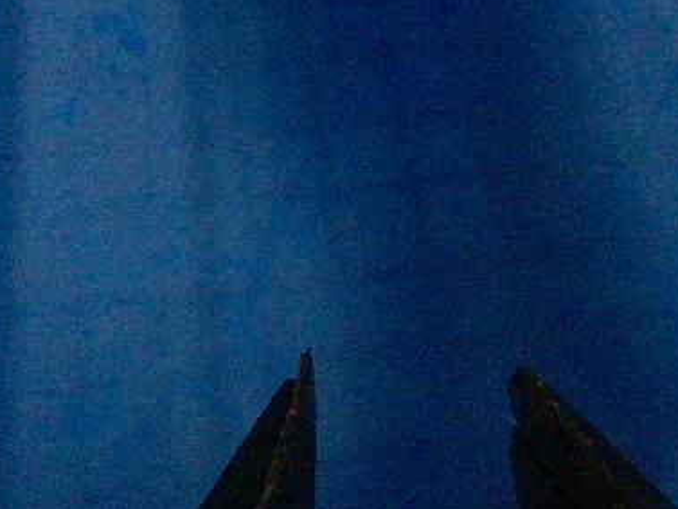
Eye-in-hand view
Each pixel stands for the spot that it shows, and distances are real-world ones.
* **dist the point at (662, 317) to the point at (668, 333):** 0.6 cm
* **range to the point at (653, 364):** 25.3 cm
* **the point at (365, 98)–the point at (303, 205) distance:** 5.4 cm
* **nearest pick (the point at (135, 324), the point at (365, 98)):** the point at (135, 324)
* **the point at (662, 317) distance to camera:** 26.0 cm
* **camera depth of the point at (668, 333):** 25.8 cm
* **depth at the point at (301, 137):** 27.7 cm
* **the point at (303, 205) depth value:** 26.7 cm
